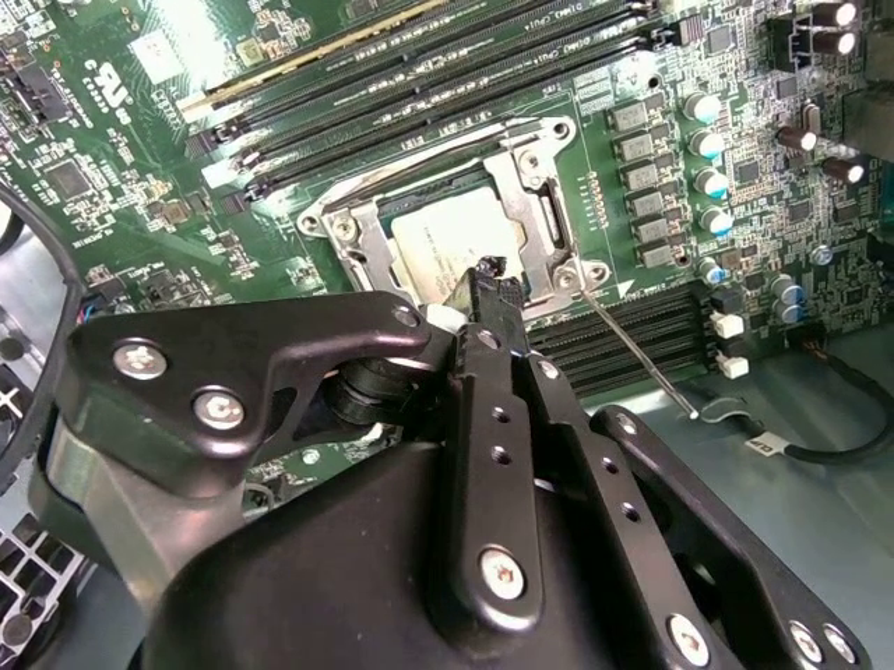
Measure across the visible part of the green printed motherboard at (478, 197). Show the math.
Actual span ≈ 30.7 cm
Edges: (28, 197), (879, 197)
Span in pixels = 879 − 28 = 851 px
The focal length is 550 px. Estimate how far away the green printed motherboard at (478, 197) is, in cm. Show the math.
Depth = focal length × actual span ÷ span in pixels = 550 × 30.7 ÷ 851 = 19.8 cm
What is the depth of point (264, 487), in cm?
25.3
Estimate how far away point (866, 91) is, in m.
0.17
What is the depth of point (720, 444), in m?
0.21
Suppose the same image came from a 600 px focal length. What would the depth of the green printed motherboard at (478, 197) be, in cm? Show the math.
Depth = focal length × actual span ÷ span in pixels = 600 × 30.7 ÷ 851 = 21.6 cm
